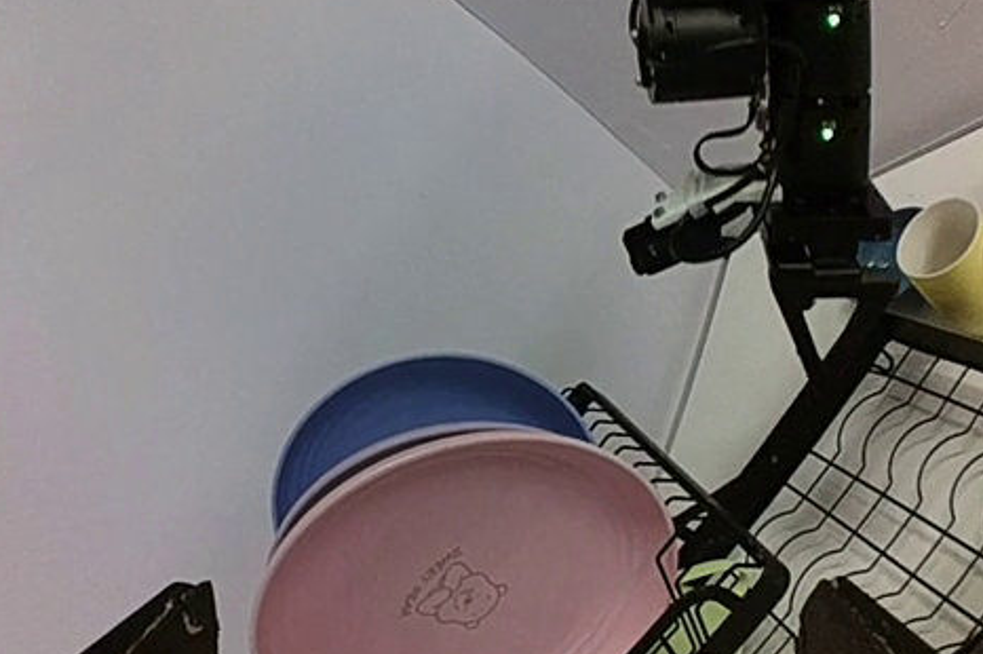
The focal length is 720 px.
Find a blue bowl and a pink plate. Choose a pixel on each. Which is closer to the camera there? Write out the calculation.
Blue bowl: at (399, 397), depth ≈ 38.2 cm
Pink plate: at (467, 587), depth ≈ 30.8 cm
Depths: 30.8 < 38.2
Closer to the camera: pink plate
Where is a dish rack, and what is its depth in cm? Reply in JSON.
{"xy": [943, 471], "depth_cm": 45.0}
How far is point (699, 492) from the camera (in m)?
0.33
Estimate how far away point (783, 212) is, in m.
0.33
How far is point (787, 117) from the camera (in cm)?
32.9
